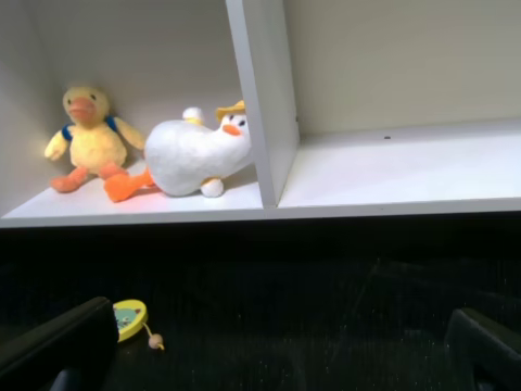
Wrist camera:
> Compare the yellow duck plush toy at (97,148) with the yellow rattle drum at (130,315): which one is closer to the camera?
yellow rattle drum
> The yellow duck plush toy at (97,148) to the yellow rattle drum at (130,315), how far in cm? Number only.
21.6
